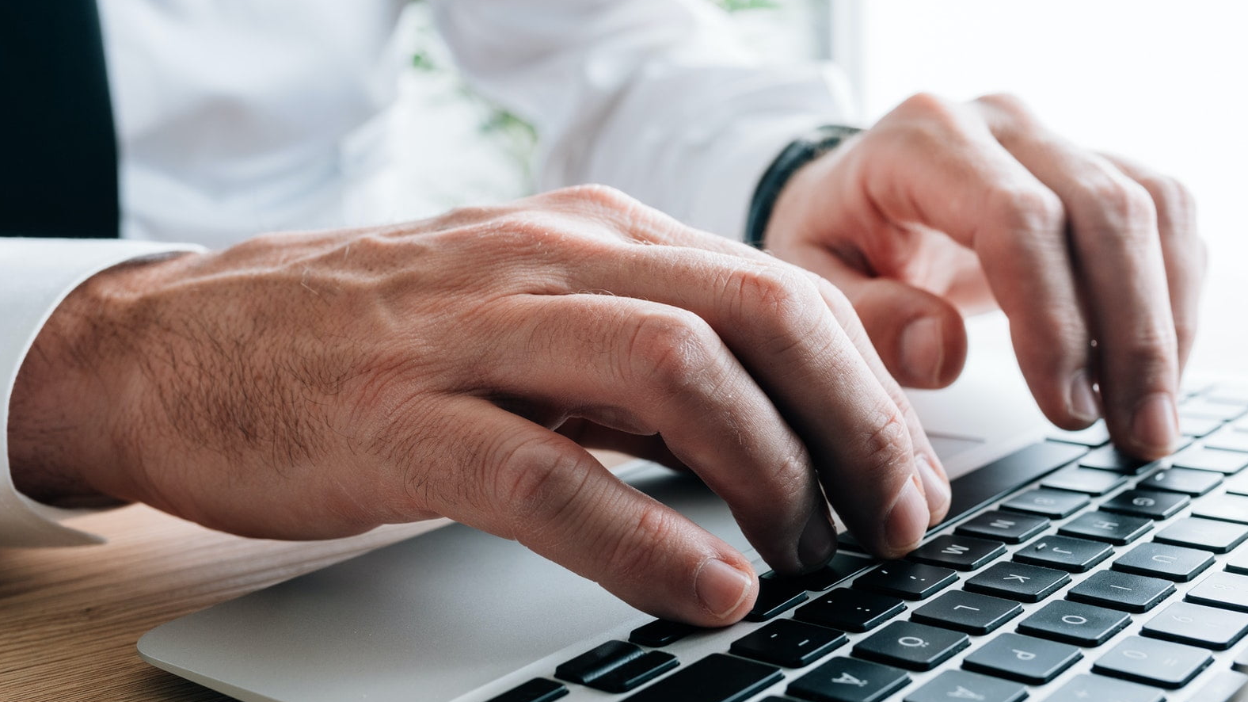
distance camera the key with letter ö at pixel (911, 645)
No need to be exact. It's roughly 19 cm from the lens.
